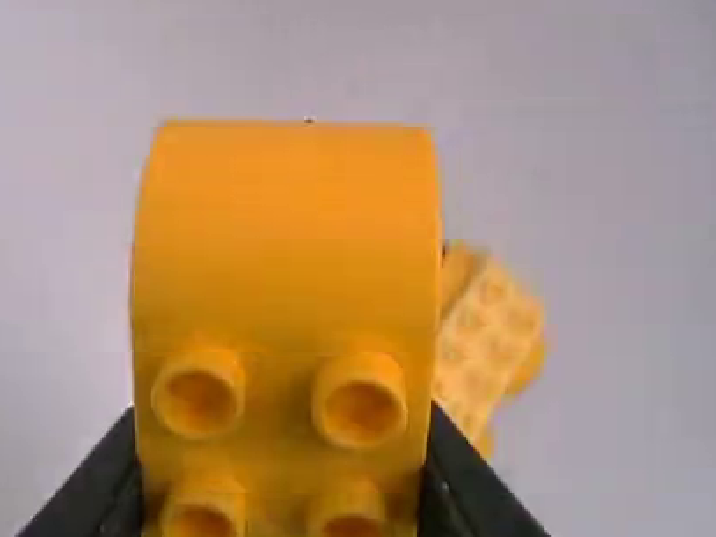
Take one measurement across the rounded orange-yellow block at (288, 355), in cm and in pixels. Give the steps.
Actual size ≈ 3.3 cm
Edges: (133, 350), (437, 361)
Size in pixels = sqrt((437 - 133)^2 + (361 - 350)^2) = 304 px
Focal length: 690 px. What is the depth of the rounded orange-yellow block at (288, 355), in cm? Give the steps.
Depth = focal length * actual size / size in pixels = 690 * 3.3 / 304 = 7.5 cm
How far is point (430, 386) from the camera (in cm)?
7.6
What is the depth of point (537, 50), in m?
0.370
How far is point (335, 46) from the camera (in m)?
0.319
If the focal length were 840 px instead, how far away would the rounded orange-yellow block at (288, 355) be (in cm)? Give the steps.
Depth = focal length * actual size / size in pixels = 840 * 3.3 / 304 = 9.1 cm
